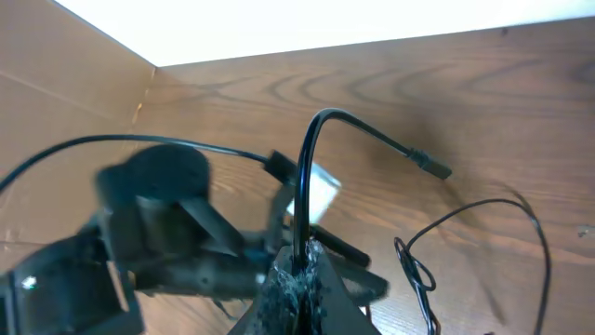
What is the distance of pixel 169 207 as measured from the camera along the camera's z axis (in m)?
0.18

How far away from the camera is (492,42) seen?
48.5 cm

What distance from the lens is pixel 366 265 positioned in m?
0.30

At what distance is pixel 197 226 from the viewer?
20.0cm

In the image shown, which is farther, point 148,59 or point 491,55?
point 148,59

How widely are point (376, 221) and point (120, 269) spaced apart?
38.9 centimetres

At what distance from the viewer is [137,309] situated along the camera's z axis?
0.20 m

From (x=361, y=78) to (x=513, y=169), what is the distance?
302 millimetres

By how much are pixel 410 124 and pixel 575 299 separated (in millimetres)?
308

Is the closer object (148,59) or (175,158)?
(175,158)

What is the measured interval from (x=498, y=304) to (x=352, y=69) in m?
0.46

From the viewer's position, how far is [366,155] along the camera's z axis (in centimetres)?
53.5

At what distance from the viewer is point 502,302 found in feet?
1.25

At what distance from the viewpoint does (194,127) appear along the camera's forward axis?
80.3 cm

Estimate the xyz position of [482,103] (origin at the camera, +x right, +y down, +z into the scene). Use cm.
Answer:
(29.1, -9.7, 46.6)

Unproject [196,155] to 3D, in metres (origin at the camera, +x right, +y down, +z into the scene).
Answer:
(-0.071, -0.007, 0.217)

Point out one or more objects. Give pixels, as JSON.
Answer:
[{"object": "cable", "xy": [301, 194]}]

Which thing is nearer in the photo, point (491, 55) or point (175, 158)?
point (175, 158)
